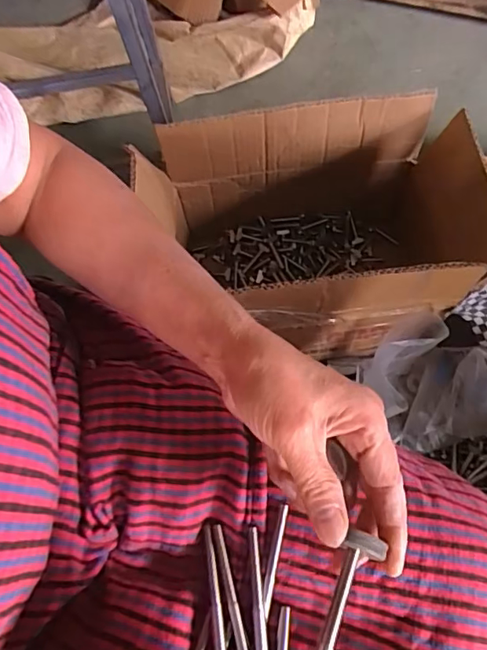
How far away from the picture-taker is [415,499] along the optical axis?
0.322 meters

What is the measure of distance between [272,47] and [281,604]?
37.16 inches

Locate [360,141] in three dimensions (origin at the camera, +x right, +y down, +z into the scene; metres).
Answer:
(0.151, -0.237, 0.627)

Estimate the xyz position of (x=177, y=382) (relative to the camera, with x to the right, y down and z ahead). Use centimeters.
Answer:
(-4.5, 3.9, 35.6)

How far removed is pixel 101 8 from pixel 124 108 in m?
0.277

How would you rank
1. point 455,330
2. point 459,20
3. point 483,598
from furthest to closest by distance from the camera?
point 459,20
point 455,330
point 483,598

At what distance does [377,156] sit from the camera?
66.1 centimetres

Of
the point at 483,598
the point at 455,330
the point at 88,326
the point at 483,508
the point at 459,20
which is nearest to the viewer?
the point at 483,598

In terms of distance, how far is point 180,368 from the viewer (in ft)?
1.187

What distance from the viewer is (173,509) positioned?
337mm

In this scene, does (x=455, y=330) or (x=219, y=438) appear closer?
(x=219, y=438)

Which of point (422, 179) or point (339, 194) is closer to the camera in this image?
point (422, 179)

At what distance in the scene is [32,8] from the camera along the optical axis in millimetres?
1137

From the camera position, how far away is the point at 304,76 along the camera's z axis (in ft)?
3.239

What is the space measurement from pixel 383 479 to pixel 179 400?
14.7 centimetres

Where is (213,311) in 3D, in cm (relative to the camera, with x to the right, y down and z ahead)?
(-1.7, -0.8, 28.9)

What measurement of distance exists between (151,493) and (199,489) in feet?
0.100

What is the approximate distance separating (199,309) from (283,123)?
0.377 metres

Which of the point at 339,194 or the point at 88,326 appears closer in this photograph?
the point at 88,326

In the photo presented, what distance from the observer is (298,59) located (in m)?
0.977

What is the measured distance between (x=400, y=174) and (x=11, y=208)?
0.542m

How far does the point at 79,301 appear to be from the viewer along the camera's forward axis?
424 mm

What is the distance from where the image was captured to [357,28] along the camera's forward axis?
102.6 cm
